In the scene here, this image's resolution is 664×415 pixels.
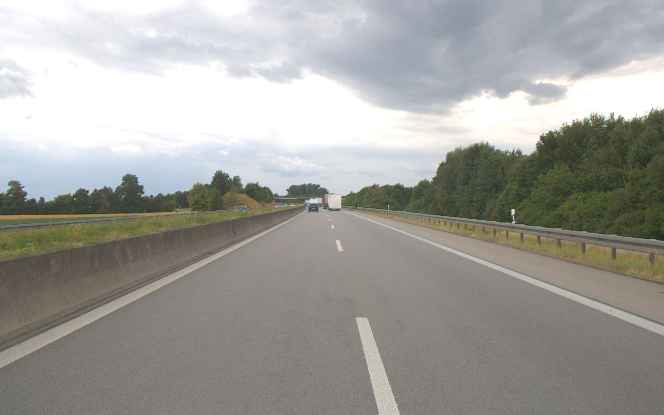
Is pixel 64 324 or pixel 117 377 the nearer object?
pixel 117 377

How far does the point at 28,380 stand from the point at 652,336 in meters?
6.66

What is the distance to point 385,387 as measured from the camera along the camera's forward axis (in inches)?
210

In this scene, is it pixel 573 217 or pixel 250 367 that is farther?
pixel 573 217

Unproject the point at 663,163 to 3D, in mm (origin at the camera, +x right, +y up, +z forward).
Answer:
(26704, 3355, 50760)

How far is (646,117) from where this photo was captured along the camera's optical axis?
7658 centimetres

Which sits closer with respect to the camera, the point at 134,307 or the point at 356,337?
the point at 356,337

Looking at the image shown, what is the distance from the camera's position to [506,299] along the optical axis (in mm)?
10298

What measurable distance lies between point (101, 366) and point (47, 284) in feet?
9.74

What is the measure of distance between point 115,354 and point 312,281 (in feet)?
20.4

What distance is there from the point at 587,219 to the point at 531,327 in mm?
60608

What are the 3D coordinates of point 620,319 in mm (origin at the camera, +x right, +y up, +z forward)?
(3879, -1432, 8515)

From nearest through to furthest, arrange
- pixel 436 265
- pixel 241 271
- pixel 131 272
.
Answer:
pixel 131 272 < pixel 241 271 < pixel 436 265

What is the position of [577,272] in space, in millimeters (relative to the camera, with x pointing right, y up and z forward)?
(5566, -1394, 14311)

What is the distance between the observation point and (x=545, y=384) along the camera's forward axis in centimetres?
538

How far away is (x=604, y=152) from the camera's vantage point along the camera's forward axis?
7335cm

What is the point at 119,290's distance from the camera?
1053 cm

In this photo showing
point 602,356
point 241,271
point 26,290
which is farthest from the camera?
point 241,271

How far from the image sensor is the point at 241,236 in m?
26.1

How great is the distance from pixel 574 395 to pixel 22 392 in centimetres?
445

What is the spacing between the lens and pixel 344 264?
15.9 meters

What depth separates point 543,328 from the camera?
7.82 metres

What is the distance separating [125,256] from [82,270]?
2069mm
